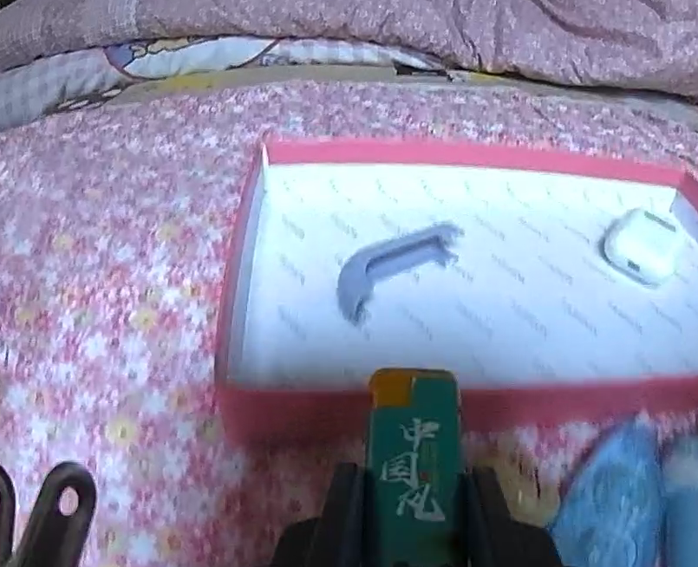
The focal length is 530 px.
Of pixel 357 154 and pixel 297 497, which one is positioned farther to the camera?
pixel 357 154

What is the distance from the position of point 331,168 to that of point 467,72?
1.777 ft

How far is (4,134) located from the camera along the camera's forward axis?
46.8 centimetres

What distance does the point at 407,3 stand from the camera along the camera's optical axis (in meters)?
0.701

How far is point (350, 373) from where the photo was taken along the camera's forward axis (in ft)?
0.691

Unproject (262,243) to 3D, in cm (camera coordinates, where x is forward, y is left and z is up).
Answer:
(27.2, 4.5, 2.1)

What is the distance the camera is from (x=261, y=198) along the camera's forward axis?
29.3 centimetres

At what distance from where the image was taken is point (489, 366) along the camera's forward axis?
21.5cm

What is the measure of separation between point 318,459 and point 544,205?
217mm

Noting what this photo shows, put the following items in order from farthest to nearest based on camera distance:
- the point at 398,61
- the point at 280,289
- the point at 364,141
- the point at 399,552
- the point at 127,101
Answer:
the point at 398,61
the point at 127,101
the point at 364,141
the point at 280,289
the point at 399,552

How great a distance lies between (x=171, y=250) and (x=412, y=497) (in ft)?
0.669

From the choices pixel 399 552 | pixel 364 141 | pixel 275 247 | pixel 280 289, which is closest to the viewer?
pixel 399 552

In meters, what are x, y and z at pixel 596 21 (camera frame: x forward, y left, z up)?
(0.659, -0.349, 0.402)

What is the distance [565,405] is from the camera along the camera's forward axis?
7.06 inches

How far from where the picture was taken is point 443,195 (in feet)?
1.018

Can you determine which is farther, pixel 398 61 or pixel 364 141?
pixel 398 61

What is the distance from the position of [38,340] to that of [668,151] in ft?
1.839

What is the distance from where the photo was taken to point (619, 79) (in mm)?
665

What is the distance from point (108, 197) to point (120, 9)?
0.532 metres

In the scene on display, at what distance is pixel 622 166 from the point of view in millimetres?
307

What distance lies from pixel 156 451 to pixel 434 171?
0.710ft

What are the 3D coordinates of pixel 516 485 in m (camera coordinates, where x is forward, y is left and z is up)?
(0.173, -0.059, -0.072)

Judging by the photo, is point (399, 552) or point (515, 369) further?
point (515, 369)
